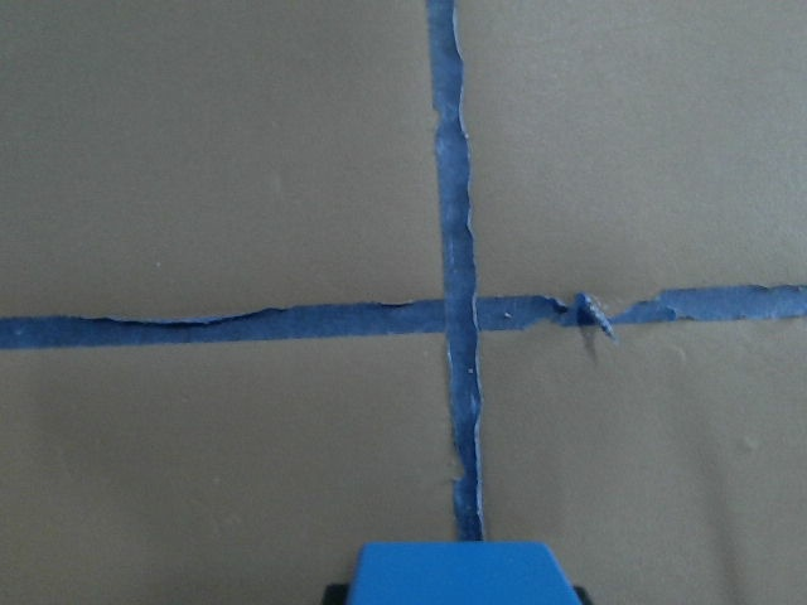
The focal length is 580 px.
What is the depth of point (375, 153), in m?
0.176
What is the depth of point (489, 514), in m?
0.169
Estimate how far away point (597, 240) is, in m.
0.172
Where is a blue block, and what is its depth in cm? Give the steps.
Pixel: (455, 572)
Endpoints: (357, 573), (563, 573)
Span in pixels = 563 − 357 = 206 px
Physical span ≈ 4.7 cm
Depth = focal length × physical span ÷ span in pixels = 580 × 4.7 ÷ 206 = 13.2 cm
